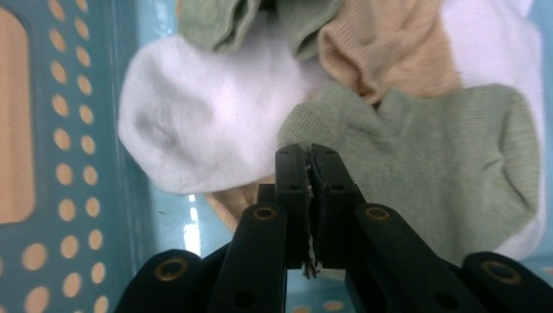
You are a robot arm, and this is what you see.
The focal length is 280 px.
Q: Am I right that pixel 485,14 is closer to the camera than the green sock at 423,157, or not? (Y/N)
A: N
Q: distance camera the white sock at 196,123
Report lengths in millimetres. Reply in plain English.
A: It's roughly 134 millimeters from the lens.
Q: How far is pixel 171,35 from me, looking through this camera, in millimetres? Reply in plain English.
A: Somewhere near 137 millimeters.
Q: What's the camera depth reading for the beige sock at 384,52, in millimetres? Reply in plain English.
A: It's about 129 millimeters away.
Q: Tell me the distance from the viewpoint to pixel 481,47. Report lengths in millimetres. Reply in plain English.
A: The depth is 149 millimeters.
Q: What's the depth of pixel 175,103 in this frame, in millimetres? Reply in plain English.
A: It's about 131 millimeters away.
